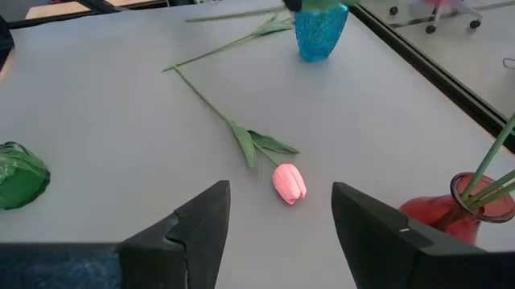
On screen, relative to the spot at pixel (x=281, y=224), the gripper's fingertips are higher.
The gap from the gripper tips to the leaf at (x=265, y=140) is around 24.6cm.
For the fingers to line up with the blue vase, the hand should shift 8.2cm to the right.
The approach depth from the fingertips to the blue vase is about 34.7cm.
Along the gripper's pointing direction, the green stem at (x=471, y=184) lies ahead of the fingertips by 8.7cm.
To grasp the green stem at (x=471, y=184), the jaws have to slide right.
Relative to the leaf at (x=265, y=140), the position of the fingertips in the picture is lower.
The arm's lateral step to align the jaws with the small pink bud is 2.1cm to the right.
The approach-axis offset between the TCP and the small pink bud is 16.9cm.
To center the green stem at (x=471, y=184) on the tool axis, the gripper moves 15.9cm to the right and 4.5cm down.
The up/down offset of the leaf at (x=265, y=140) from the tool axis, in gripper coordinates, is 6.2cm down.
